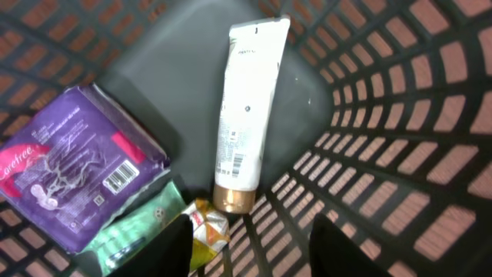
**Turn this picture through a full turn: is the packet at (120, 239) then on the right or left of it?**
Left

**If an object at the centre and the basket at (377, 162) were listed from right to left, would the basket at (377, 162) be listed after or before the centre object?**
Before

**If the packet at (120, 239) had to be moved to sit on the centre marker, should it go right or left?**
Right

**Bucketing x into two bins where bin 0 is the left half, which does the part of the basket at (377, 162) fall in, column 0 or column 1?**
Column 1

